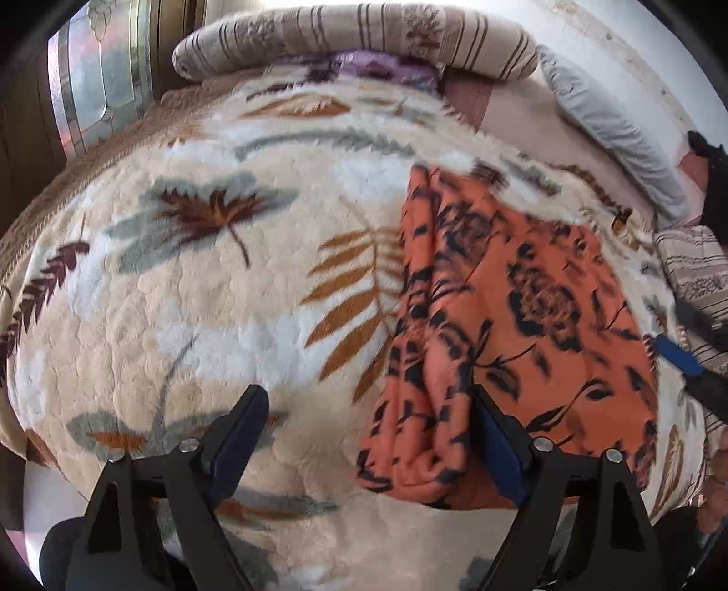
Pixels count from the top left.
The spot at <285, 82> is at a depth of 39 centimeters.
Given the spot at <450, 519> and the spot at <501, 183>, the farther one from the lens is the spot at <501, 183>.
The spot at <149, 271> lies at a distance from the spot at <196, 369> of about 8 centimeters.
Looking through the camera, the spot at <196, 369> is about 13 centimeters away.
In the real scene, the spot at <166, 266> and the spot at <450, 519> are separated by 23 centimeters, point to point.
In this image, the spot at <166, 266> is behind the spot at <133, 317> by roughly 2 centimeters.
